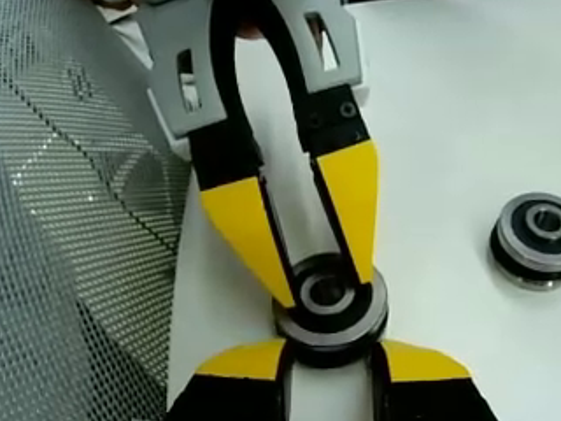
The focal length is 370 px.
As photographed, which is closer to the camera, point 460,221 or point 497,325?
point 497,325

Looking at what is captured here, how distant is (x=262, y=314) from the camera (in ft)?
0.49

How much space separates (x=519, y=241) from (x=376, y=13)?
442mm

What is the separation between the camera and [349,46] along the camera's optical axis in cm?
12.2

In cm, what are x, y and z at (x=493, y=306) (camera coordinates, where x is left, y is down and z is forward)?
(-8.1, 4.0, 12.5)

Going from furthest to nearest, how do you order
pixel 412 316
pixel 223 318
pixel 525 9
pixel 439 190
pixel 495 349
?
pixel 525 9 → pixel 439 190 → pixel 223 318 → pixel 412 316 → pixel 495 349

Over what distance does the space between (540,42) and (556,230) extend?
304 millimetres

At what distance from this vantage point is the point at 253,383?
86mm

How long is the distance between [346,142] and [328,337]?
0.215ft

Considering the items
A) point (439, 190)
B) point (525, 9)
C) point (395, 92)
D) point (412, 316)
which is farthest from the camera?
point (525, 9)

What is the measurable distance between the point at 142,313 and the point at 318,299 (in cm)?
9.6

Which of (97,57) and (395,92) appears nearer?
(97,57)

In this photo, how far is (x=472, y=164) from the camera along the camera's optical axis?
0.19 metres

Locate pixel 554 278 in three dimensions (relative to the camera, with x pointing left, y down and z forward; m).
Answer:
(-0.105, 0.031, 0.114)

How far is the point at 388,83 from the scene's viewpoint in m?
0.28

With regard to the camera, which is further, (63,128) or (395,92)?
(395,92)

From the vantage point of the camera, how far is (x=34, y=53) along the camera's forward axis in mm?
173

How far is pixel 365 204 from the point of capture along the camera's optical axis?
0.398 feet

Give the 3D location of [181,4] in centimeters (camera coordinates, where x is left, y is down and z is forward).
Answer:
(4.0, -7.6, 12.2)

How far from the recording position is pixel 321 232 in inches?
7.01

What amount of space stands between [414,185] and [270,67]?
0.749 feet

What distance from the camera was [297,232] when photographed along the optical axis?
0.593 feet

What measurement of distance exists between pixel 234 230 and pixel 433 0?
0.54 metres
